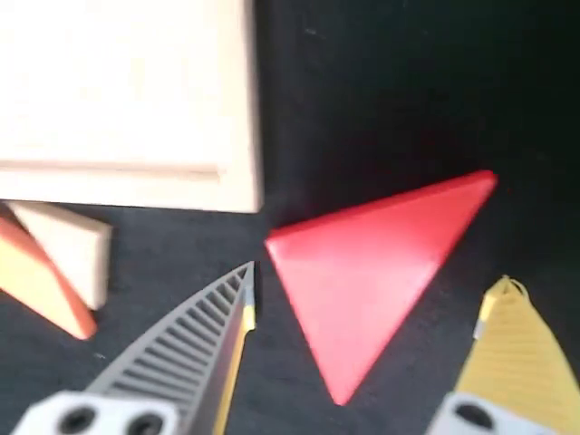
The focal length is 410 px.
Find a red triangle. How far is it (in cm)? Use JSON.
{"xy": [381, 239], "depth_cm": 12.5}
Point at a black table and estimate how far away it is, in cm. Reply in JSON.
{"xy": [408, 91], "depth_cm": 11.2}
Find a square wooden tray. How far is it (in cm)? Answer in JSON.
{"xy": [237, 136], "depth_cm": 12.1}
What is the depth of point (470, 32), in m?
0.104
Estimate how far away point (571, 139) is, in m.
0.108
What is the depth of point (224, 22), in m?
0.109
